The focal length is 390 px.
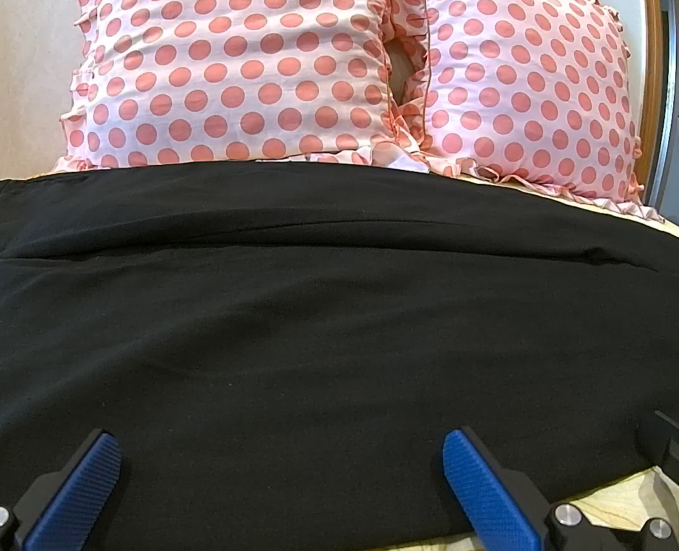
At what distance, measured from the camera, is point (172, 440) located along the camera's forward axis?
4.08 inches

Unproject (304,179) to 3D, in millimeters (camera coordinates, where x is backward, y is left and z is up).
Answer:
(-303, 26, 77)

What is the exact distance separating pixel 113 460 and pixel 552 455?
140mm

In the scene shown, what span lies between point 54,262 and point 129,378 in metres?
0.132

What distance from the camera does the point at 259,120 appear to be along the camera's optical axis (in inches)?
17.11

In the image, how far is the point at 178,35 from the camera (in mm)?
394

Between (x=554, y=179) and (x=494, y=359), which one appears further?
(x=554, y=179)

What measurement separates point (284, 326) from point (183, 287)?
0.061 metres

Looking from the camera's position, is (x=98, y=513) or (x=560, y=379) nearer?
(x=98, y=513)

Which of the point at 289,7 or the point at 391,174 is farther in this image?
the point at 289,7

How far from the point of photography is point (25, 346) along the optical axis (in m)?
0.128

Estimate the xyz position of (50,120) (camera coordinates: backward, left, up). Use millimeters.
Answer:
(-493, 473, 289)

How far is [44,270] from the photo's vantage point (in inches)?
6.91

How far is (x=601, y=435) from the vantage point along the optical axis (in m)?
0.114

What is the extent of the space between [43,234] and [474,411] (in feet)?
0.919

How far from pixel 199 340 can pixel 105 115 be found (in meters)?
0.427

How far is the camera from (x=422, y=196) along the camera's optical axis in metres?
0.289

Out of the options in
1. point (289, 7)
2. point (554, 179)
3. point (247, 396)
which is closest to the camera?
point (247, 396)

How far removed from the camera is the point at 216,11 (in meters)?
0.397

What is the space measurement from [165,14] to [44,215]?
321 millimetres

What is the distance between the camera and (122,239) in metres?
0.211

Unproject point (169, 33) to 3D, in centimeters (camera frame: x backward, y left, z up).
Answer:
(-39.2, 19.8, 31.7)

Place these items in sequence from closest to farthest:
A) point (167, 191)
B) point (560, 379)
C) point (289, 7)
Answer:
1. point (560, 379)
2. point (167, 191)
3. point (289, 7)
